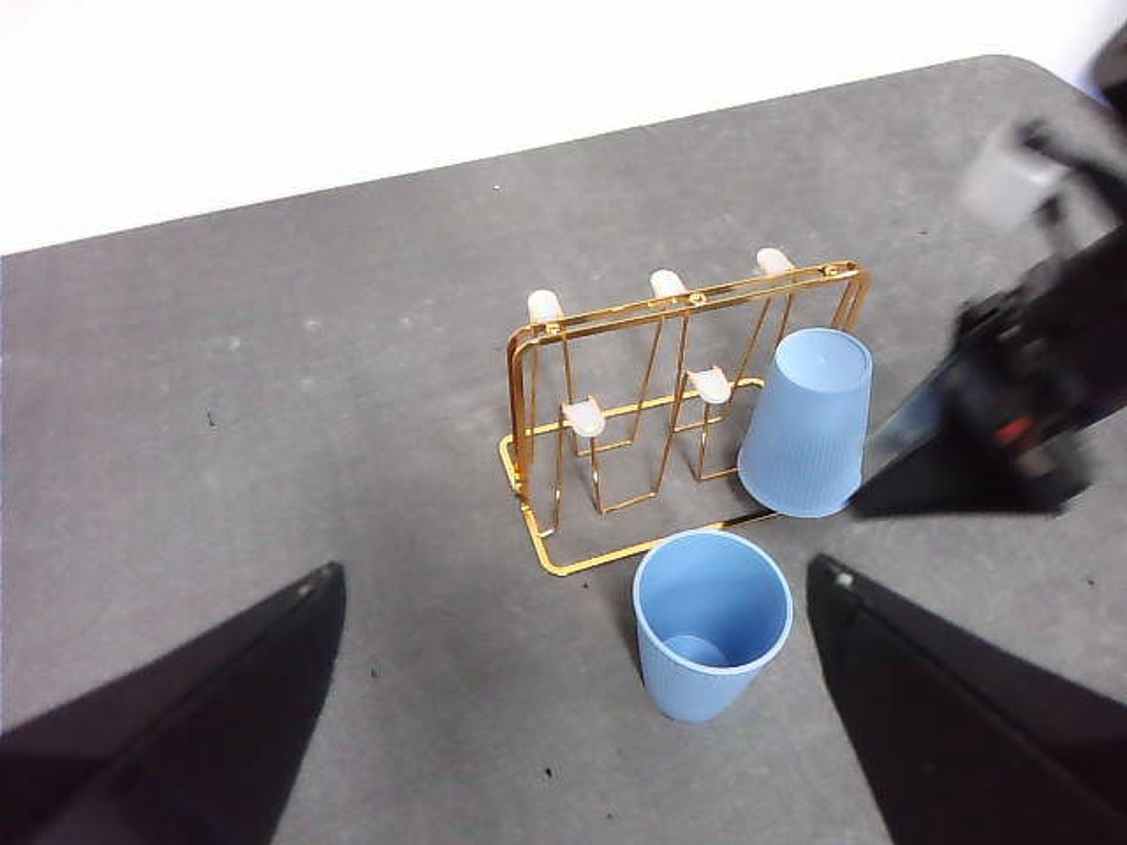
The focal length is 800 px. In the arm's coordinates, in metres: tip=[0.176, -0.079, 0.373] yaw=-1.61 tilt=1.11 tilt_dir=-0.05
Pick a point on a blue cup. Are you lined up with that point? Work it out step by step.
Blue cup: at (714, 611)
Where the gripper would land, going straight down: below the image
Offset right in the image ≈ 0.090 m
Offset up in the image ≈ 0.174 m
Image right, in the arm's axes = (cos(yaw), sin(yaw)) = (cos(-1.61), sin(-1.61)) = (-0.039, -0.999)
Image up, in the arm's axes = (-sin(yaw), cos(yaw)) = (0.999, -0.039)
Move = offset right × image right + offset up × image up = 0.090 × (-0.039, -0.999) + 0.174 × (0.999, -0.039) = (0.170, -0.097) m
Goal = tip + move = (0.176, -0.079) + (0.170, -0.097) = (0.346, -0.176) m
Distance to move = √(0.170² + (-0.097)²) = 0.196 m
Lined up (within 0.02 m)? 0.196 ≥ 0.02, so no
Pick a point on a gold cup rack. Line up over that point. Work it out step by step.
Gold cup rack: at (576, 418)
Where the gripper would land, going straight down: below the image
Offset right in the image ≈ 0.005 m
Offset up in the image ≈ 0.241 m
Image right, in the arm's axes = (cos(yaw), sin(yaw)) = (cos(-1.61), sin(-1.61)) = (-0.039, -0.999)
Image up, in the arm's axes = (-sin(yaw), cos(yaw)) = (0.999, -0.039)
Move = offset right × image right + offset up × image up = 0.005 × (-0.039, -0.999) + 0.241 × (0.999, -0.039) = (0.241, -0.014) m
Goal = tip + move = (0.176, -0.079) + (0.241, -0.014) = (0.417, -0.093) m
Distance to move = √(0.241² + (-0.014)²) = 0.241 m
Lined up already (within 0.02 m)? 0.241 ≥ 0.02, so no
